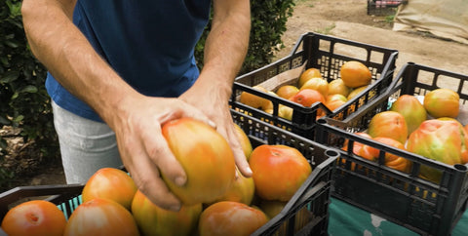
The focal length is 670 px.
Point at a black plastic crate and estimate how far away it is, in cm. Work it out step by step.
Pixel: (330, 71)
Endpoints: (230, 104), (396, 52)
Size in pixels = √((396 - 230)² + (104 - 52)²) = 174 px
Actual size ≈ 51.0 cm
Depth = focal length · actual size / size in pixels = 670 · 51.0 / 174 = 196.4 cm
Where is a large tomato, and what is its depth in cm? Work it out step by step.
Pixel: (200, 160)
Endpoints: (184, 118), (214, 200)
Size in pixels = √((214 - 184)² + (200 - 118)²) = 87 px
Actual size ≈ 10.8 cm
Depth = focal length · actual size / size in pixels = 670 · 10.8 / 87 = 83.2 cm
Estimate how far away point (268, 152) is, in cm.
111.7
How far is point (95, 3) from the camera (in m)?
1.24
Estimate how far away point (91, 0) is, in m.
1.24
